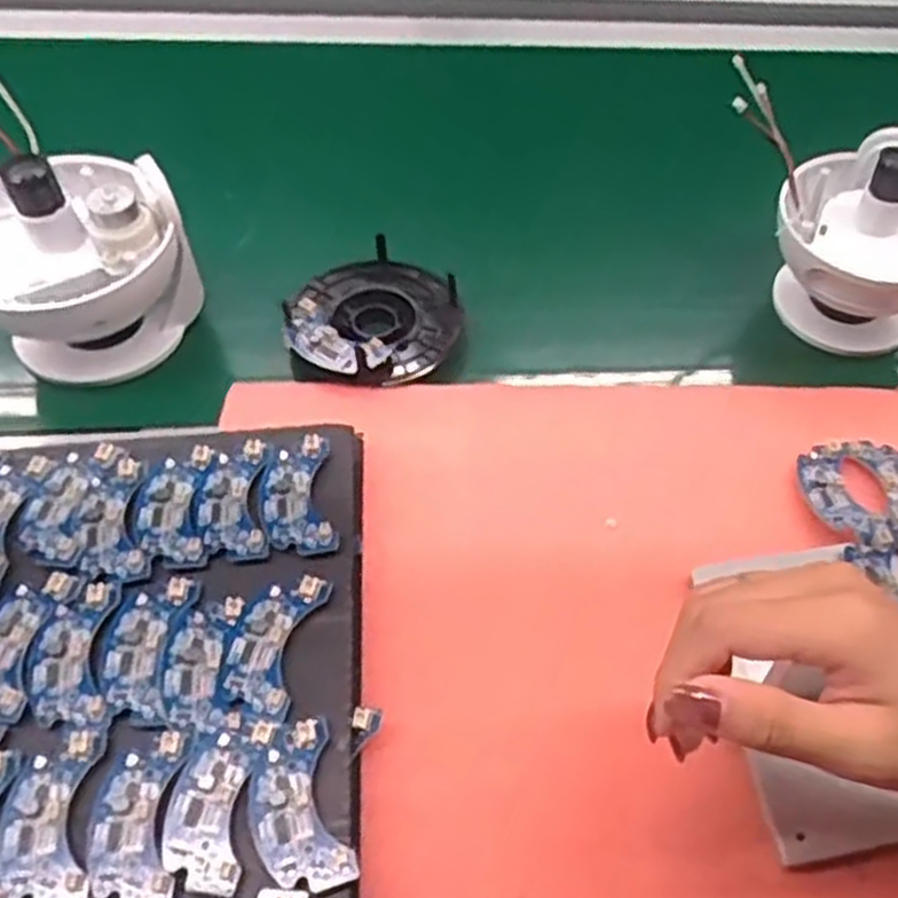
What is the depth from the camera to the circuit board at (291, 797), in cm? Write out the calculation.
Edge pixels: (296, 721), (318, 893)
Physical size across the line of sight ≈ 6.7 cm
Size in the image = √((318 − 296)² + (893 − 721)²) = 173 px
Focal length ≈ 920 px
Distance = focal length × physical size ÷ size in the image = 920 × 6.7 ÷ 173 = 35.6 cm
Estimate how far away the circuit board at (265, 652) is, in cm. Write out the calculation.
Edge pixels: (304, 574), (253, 715)
Physical size across the line of sight ≈ 6.4 cm
Size in the image = √((304 − 253)² + (715 − 574)²) = 150 px
Distance = focal length × physical size ÷ size in the image = 920 × 6.4 ÷ 150 = 39.3 cm
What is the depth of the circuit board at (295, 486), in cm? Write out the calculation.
Edge pixels: (305, 434), (318, 556)
Physical size across the line of sight ≈ 5.9 cm
Size in the image = √((318 − 305)² + (556 − 434)²) = 123 px
Distance = focal length × physical size ÷ size in the image = 920 × 5.9 ÷ 123 = 44.1 cm
